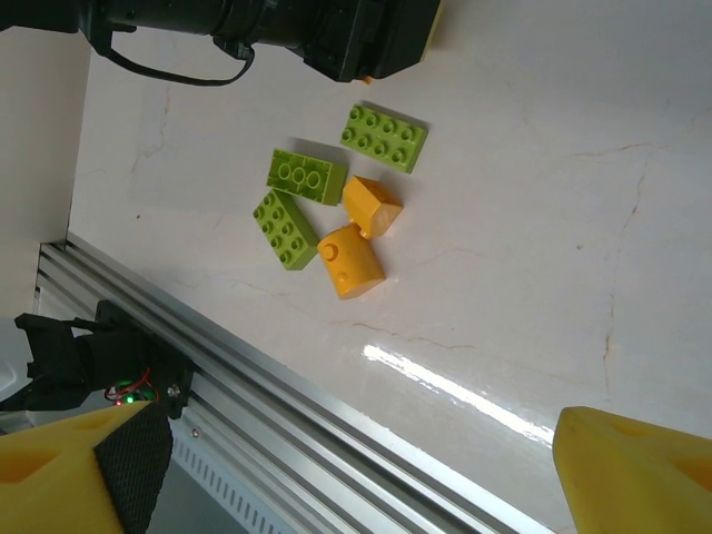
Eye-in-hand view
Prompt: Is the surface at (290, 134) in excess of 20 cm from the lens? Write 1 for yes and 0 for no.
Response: 1

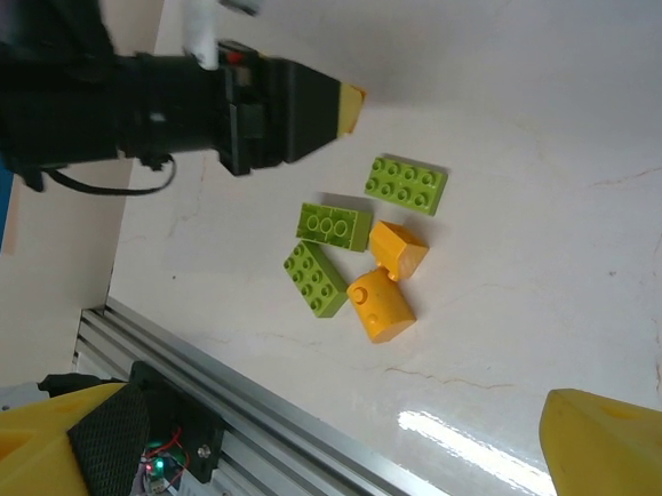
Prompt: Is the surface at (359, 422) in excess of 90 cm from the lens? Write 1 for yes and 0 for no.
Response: 0

